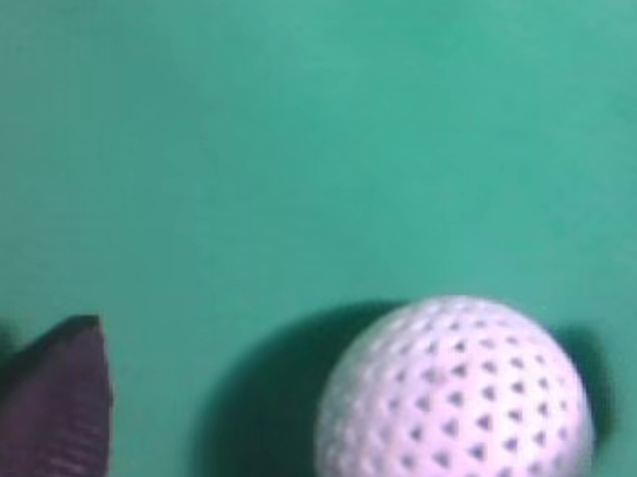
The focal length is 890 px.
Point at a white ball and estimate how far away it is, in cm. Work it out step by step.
Location: (455, 436)
Edge pixels: (317, 441), (592, 441)
Apparent size = 592 − 317 = 275 px
Physical size ≈ 3.9 cm
Distance from the camera = focal length × physical size ÷ apparent size = 890 × 3.9 ÷ 275 = 12.6 cm
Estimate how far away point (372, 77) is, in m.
0.149
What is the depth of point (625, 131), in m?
0.148
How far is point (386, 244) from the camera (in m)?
0.150
